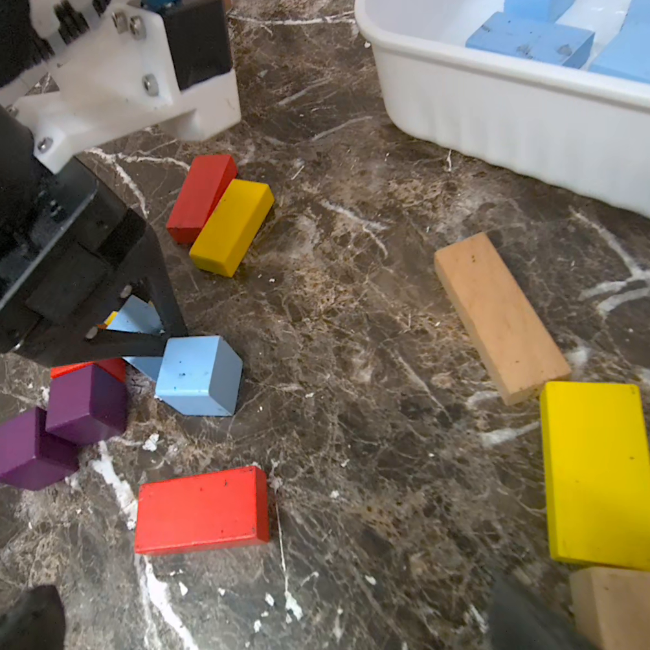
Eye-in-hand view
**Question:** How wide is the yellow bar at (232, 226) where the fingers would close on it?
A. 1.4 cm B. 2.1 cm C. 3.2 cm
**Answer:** C

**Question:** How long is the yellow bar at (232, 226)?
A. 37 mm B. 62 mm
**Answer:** B

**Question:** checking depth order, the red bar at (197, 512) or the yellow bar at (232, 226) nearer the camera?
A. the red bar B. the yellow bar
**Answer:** A

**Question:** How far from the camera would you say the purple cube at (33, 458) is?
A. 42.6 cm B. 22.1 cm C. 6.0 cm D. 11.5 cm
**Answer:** B

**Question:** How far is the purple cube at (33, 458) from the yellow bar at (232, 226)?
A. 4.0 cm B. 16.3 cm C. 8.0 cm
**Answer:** B

